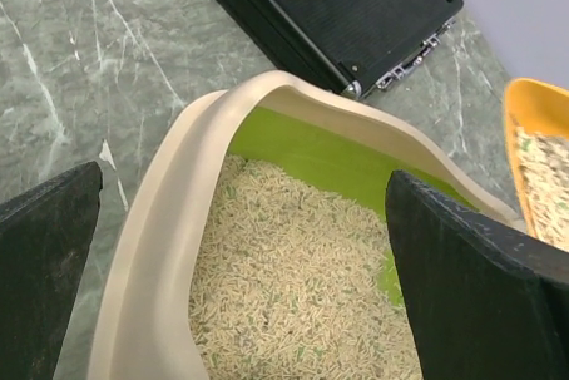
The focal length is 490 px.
Horizontally in the image, the yellow scoop seen at (540, 107) is, relative to the litter box seen at (331, 142), to the right.
the depth move for the yellow scoop seen at (540, 107) to reach the litter box seen at (331, 142), relative to the camera, is farther
